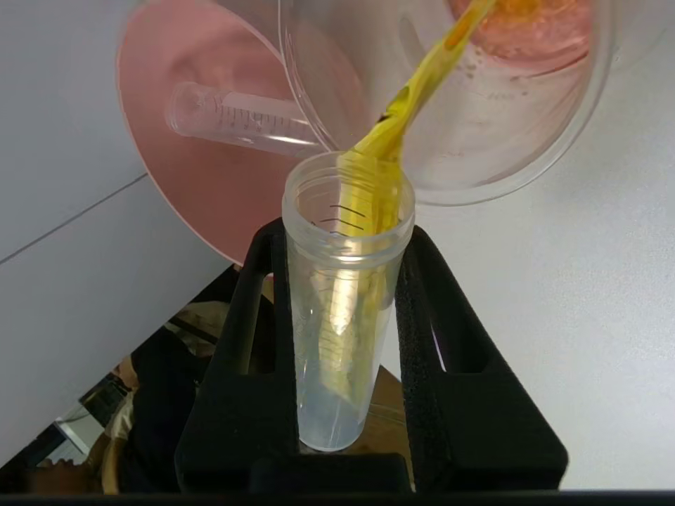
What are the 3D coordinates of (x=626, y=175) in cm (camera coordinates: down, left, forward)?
(-3.3, -12.4, 20.3)

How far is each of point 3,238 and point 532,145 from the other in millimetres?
359

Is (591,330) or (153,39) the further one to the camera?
(591,330)

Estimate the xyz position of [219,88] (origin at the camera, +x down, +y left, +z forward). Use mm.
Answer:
(-92, 66, 249)

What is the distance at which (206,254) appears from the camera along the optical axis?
2.282 ft

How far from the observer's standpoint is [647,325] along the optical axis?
9.48 inches

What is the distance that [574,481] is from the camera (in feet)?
1.145

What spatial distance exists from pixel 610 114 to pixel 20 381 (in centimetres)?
55.0

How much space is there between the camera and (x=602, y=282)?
240 mm

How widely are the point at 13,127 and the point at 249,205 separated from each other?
0.157 metres

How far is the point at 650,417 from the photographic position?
0.895ft

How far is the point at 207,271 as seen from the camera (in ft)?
2.407

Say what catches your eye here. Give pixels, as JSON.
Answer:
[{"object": "yellow stream", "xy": [420, 99]}, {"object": "empty clear tube", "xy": [237, 119]}, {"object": "beaker", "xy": [512, 140]}]

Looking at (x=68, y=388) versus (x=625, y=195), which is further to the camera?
(x=68, y=388)

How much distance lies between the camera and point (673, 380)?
0.821ft

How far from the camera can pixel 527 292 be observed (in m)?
0.270

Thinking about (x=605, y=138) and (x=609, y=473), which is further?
(x=609, y=473)

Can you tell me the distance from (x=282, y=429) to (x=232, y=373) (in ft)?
0.048
